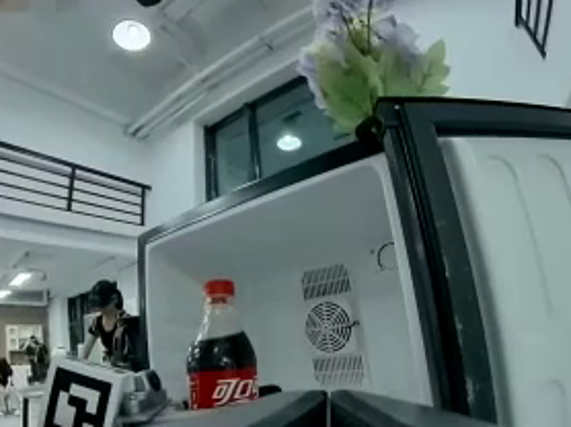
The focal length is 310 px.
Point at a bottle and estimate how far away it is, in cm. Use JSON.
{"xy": [218, 352], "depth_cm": 24.7}
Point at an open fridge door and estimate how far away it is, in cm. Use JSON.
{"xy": [555, 276], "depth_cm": 21.4}
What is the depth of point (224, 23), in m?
3.96
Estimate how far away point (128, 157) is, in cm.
480.4
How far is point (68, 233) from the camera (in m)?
3.60
